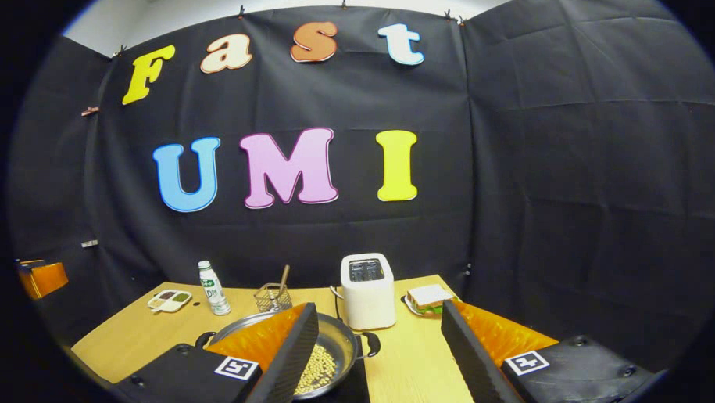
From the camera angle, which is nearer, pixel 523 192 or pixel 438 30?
pixel 523 192

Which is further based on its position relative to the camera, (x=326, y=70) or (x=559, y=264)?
(x=326, y=70)

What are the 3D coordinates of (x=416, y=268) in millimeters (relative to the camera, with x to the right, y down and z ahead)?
(267, 347, 1085)

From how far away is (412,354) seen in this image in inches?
18.16

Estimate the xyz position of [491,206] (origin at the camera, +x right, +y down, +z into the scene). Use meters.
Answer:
(0.591, 0.027, 0.998)

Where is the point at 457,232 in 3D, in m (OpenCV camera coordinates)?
(0.465, 0.169, 1.096)

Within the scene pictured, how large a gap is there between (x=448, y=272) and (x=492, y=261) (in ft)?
0.749

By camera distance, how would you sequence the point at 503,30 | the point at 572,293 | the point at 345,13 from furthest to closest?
the point at 345,13 > the point at 503,30 > the point at 572,293

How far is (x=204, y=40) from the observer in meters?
0.809

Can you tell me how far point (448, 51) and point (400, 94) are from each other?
458 mm

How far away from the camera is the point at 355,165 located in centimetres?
100.2

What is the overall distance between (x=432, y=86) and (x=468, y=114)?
23.3cm

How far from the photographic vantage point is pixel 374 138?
1.002 meters

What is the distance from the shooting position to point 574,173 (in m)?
0.606

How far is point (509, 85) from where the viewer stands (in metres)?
0.821

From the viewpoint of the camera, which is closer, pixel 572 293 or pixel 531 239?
pixel 572 293

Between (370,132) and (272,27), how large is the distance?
79.1 centimetres

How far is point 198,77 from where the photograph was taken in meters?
0.834

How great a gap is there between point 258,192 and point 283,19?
95.5cm

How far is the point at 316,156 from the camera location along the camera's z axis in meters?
0.973

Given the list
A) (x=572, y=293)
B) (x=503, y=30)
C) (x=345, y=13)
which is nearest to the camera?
(x=572, y=293)

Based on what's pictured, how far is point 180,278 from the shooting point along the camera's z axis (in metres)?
0.909

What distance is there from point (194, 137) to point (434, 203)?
1.107m
